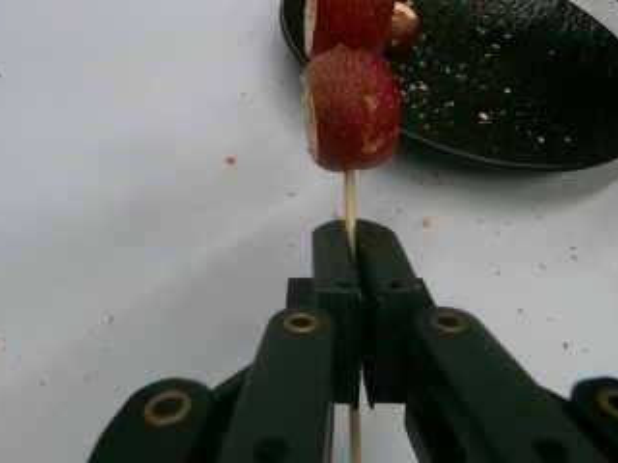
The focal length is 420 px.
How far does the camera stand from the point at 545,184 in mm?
205

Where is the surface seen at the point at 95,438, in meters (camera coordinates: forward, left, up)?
(0.119, 0.061, -0.059)

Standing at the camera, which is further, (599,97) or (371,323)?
(599,97)

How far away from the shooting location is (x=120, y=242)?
0.513 feet

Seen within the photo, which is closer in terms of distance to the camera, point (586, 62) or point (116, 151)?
point (116, 151)

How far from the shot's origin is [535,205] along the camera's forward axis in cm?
19.6

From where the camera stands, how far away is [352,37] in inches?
3.67

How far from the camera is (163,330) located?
0.14 meters

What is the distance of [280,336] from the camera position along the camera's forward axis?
0.07 meters

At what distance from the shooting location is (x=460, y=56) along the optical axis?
0.25 meters

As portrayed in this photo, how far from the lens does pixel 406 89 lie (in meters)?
0.22

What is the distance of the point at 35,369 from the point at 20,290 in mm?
30

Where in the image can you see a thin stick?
[348, 197]

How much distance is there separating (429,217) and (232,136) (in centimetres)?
9.7

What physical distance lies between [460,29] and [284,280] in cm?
21.1

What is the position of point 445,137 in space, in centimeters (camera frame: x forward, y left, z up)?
(18.6, -6.0, 4.2)

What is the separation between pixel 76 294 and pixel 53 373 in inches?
1.06
